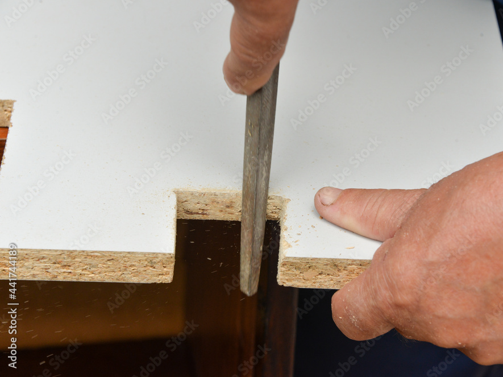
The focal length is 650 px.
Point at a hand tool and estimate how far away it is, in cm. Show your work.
Pixel: (256, 180)
Edges: (248, 294), (278, 64)
Size in pixels = √((278 − 248)² + (294 − 64)²) = 232 px
Real size ≈ 14.5 cm
Depth = focal length × real size ÷ size in pixels = 650 × 14.5 ÷ 232 = 40.6 cm
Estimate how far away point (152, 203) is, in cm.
42.0
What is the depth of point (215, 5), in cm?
52.6
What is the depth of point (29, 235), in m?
0.398
